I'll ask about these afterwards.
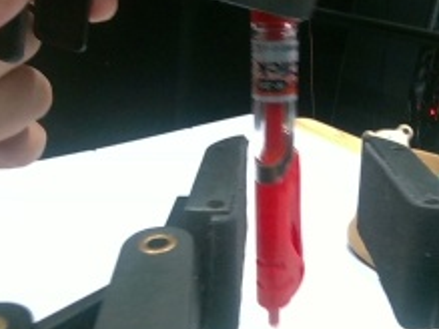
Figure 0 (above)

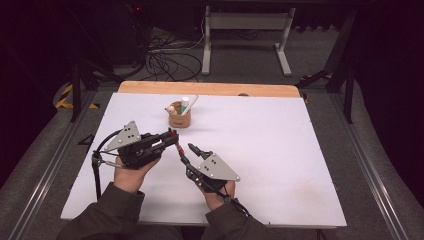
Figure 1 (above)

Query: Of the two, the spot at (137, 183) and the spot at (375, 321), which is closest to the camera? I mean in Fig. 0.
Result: The spot at (375, 321).
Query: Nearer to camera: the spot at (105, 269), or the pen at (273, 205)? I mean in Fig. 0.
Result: The pen at (273, 205).
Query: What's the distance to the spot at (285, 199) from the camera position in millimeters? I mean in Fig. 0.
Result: 127 mm.
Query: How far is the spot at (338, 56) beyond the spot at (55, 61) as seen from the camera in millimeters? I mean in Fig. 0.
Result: 339 mm.
